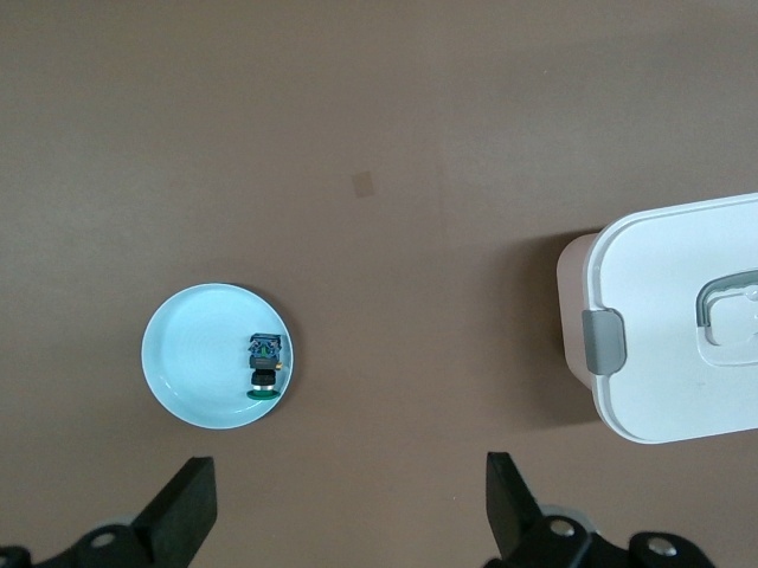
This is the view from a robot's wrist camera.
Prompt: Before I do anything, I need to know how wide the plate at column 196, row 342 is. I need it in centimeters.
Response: 18.5 cm

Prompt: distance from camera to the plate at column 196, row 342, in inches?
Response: 22.8 in

